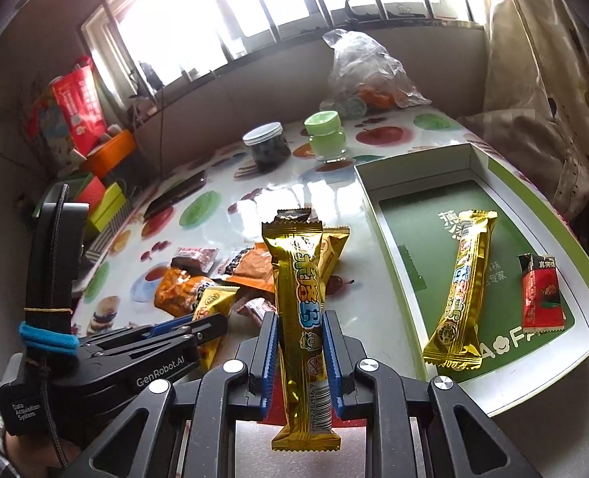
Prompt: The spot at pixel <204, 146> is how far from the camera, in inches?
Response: ~25.8 in

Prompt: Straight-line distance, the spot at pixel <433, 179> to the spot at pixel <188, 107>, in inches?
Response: ~26.0 in

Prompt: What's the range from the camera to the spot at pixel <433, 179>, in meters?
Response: ~0.238 m

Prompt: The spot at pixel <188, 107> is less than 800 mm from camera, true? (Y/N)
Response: Y

